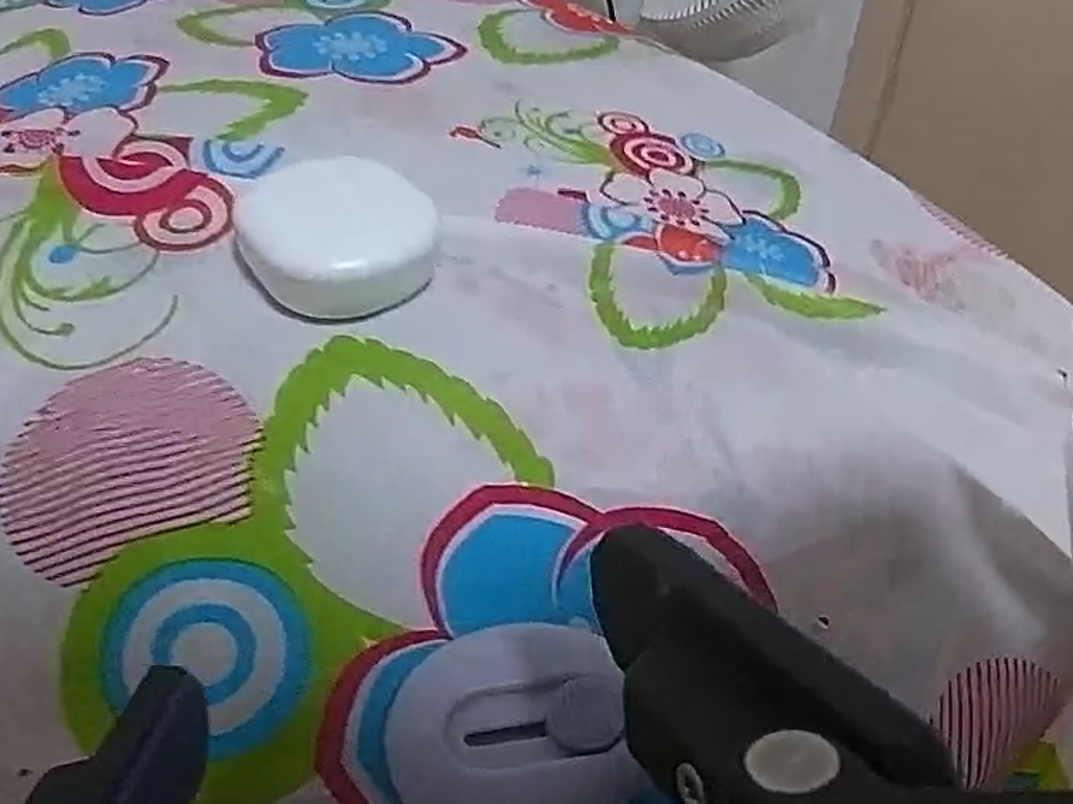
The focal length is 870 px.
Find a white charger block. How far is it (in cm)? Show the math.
Pixel: (337, 241)
Opposite edges: (235, 238), (438, 238)
Span in pixels = 438 - 235 = 203 px
Actual span ≈ 4.8 cm
Distance from the camera = focal length · actual span / span in pixels = 870 · 4.8 / 203 = 20.6 cm
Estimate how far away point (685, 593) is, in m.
0.082
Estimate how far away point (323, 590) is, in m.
0.151
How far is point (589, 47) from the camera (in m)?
0.330
